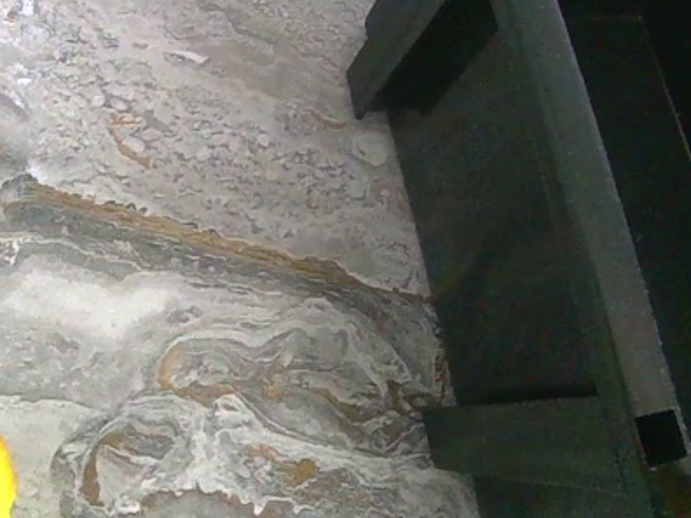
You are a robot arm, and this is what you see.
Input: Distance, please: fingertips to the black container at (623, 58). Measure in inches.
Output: 6.9 in.
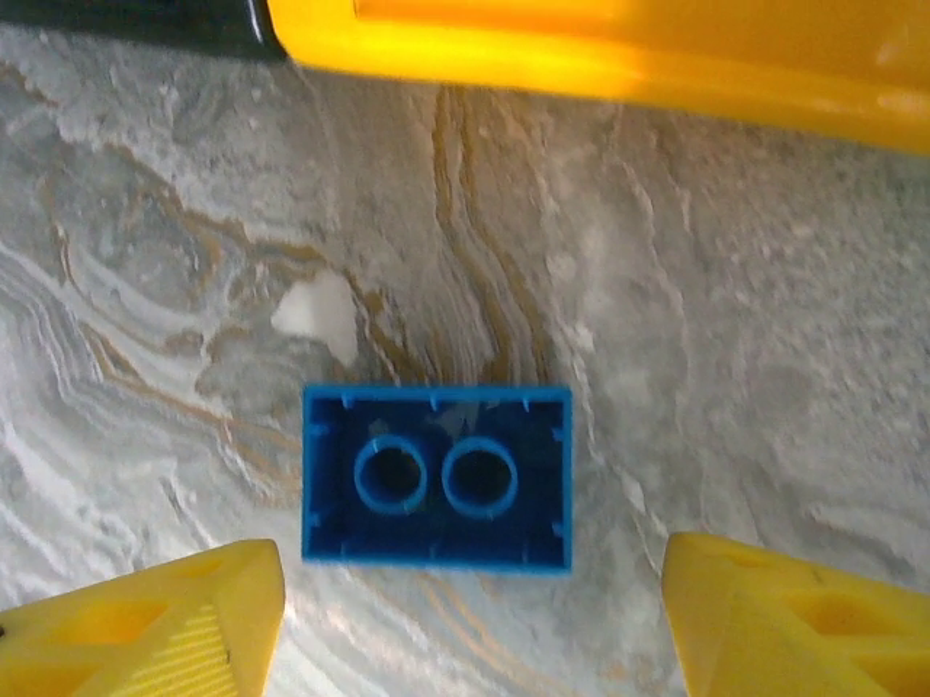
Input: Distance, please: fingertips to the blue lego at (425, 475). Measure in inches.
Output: 0.7 in.
